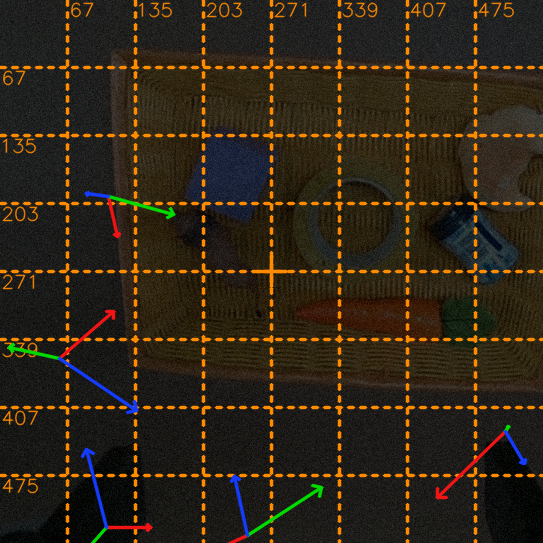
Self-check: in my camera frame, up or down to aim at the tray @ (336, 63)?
up
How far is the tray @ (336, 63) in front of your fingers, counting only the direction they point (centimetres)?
33.8
